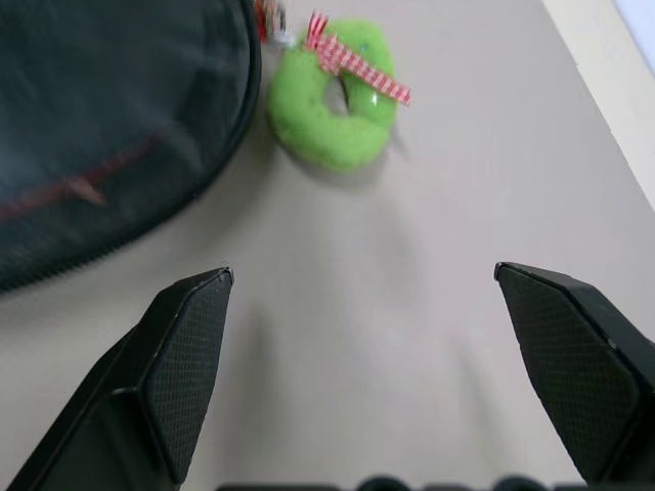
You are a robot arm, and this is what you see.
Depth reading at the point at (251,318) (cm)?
The depth is 14.4cm.
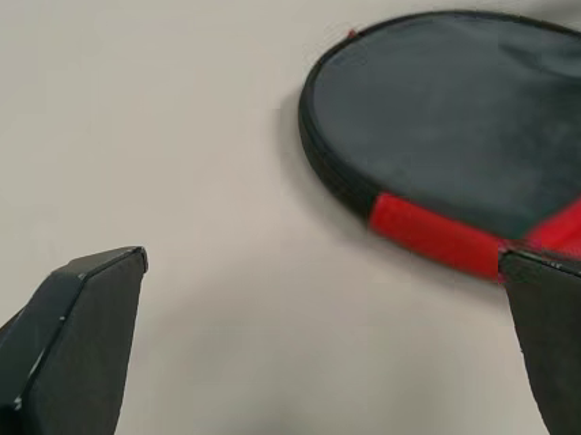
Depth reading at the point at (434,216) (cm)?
The depth is 20.6cm.
